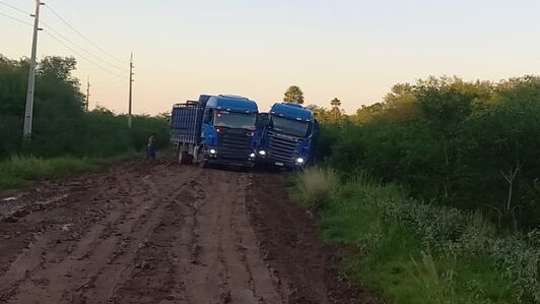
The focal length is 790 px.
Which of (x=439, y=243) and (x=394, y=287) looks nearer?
(x=394, y=287)

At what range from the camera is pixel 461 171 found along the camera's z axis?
2288 cm

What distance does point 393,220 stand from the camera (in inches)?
620

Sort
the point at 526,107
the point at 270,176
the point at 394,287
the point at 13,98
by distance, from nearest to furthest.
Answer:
the point at 394,287
the point at 526,107
the point at 270,176
the point at 13,98

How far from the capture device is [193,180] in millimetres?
31032

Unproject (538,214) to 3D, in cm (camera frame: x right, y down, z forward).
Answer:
(658, 152, 1975)

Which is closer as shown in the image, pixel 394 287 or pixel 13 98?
pixel 394 287

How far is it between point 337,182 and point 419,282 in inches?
601

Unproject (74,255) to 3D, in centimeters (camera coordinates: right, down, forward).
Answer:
(-317, 168, 1268)

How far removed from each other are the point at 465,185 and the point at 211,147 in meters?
18.7

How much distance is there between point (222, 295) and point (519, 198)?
13.2 meters

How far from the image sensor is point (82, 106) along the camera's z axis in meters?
60.8

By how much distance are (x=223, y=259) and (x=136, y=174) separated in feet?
69.2

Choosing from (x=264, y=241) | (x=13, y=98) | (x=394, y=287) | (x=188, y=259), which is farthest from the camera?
(x=13, y=98)

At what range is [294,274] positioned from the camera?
1245cm

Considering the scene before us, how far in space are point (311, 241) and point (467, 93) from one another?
18.4 metres

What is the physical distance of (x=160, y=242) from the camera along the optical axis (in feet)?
48.0

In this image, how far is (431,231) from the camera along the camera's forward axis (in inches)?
572

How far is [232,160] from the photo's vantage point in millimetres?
39642

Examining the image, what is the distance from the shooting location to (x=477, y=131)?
21960 mm

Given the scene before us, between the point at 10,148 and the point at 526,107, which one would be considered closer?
the point at 526,107

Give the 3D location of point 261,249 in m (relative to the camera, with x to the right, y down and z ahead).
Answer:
(-0.16, 1.81, 14.67)

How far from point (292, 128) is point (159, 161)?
11371 millimetres
